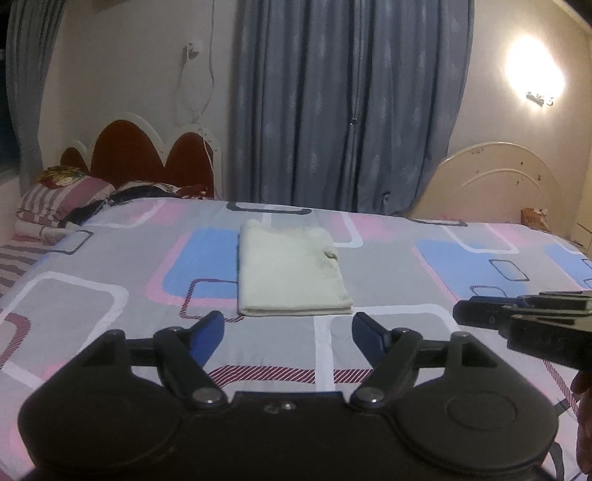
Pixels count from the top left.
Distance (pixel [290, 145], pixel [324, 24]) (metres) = 0.774
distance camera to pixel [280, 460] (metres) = 0.042
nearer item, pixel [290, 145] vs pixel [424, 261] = pixel [424, 261]
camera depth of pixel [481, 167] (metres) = 1.476
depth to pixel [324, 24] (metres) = 1.125
